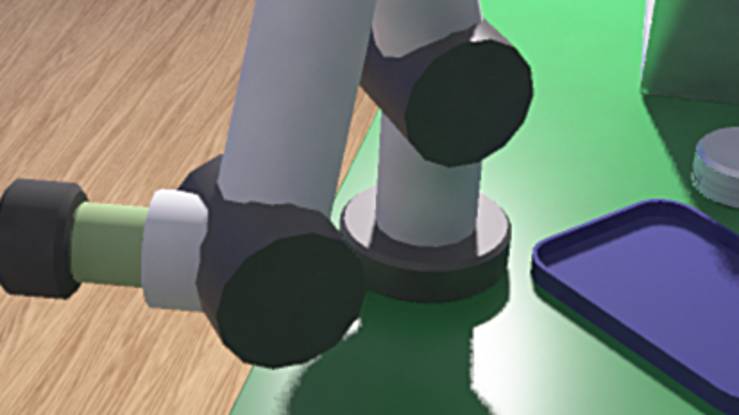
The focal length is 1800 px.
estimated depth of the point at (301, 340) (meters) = 1.12
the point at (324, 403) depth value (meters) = 1.22
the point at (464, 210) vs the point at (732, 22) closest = point at (464, 210)
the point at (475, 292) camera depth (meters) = 1.34
